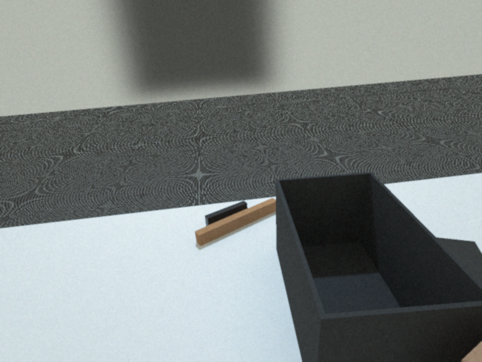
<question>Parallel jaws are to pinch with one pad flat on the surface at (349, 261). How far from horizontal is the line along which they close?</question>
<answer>90 deg.</answer>
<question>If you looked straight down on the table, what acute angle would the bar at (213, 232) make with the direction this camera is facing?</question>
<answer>57 deg.</answer>
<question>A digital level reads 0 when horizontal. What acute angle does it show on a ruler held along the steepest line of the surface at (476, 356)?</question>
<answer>0 deg.</answer>
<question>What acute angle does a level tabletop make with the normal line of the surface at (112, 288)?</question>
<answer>90 deg.</answer>
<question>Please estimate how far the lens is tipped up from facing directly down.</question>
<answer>63 deg.</answer>
